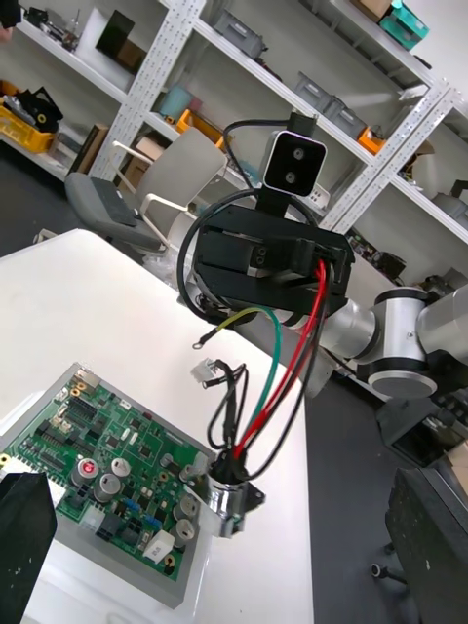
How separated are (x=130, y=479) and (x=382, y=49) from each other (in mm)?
2593

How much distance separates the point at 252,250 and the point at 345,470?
209.8 cm

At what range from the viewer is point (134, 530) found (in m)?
0.304

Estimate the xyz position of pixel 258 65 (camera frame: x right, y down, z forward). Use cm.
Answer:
(16.5, -144.2, 222.9)

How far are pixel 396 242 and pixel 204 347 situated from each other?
2.469 meters

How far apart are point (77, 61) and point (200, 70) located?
2.587 ft

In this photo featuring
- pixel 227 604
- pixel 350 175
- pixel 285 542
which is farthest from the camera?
pixel 350 175

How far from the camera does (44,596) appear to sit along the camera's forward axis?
323 mm

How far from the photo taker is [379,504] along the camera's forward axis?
1.998m

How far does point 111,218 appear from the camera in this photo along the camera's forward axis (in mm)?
1725

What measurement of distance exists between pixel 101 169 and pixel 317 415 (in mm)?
2027

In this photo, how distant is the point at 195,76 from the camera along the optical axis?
2.603 m

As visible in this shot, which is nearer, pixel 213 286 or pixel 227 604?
pixel 213 286

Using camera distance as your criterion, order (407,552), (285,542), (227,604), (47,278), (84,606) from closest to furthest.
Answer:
(407,552) < (84,606) < (227,604) < (285,542) < (47,278)

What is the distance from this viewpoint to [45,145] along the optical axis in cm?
253.3

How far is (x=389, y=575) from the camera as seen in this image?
5.233ft

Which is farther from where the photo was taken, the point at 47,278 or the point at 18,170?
the point at 18,170

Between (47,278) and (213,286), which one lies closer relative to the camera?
(213,286)

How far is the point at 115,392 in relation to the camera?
42.1 centimetres

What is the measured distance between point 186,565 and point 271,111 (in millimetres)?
2836

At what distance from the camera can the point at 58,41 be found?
92.04 inches

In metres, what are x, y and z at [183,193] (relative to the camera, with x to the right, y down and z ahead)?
(-0.224, -0.559, 1.825)

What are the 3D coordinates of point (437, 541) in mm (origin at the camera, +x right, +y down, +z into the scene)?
(47, 52, 86)
